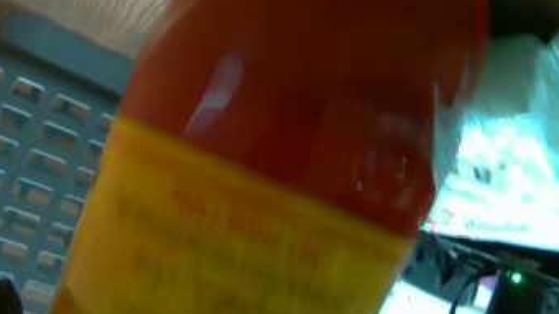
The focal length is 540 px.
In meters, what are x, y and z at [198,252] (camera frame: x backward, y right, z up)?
(-0.074, -0.011, -0.013)

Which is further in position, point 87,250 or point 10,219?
point 10,219

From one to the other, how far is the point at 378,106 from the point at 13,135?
0.377 meters

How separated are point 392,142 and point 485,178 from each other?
0.200 feet

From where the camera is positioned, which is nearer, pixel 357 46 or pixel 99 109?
pixel 357 46

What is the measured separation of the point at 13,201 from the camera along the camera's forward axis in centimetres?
39.0

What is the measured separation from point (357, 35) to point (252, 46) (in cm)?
1.5

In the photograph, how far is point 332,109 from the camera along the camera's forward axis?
7.4cm

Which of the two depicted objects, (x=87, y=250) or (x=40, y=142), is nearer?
(x=87, y=250)

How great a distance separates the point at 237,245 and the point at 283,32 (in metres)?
0.030

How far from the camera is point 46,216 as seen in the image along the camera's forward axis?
40.1cm

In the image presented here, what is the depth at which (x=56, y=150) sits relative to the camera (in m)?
0.403

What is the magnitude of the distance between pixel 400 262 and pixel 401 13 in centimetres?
3.9

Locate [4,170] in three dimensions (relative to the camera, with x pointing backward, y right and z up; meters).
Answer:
(-0.387, -0.200, -0.009)

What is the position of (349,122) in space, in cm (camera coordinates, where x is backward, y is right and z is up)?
(-7.5, 1.0, 0.5)

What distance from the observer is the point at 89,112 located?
41.5 centimetres

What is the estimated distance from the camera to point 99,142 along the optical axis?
0.419 meters

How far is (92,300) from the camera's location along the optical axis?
0.257 feet

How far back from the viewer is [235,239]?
0.241ft

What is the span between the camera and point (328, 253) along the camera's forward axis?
0.249 feet

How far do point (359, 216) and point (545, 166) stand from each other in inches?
2.31
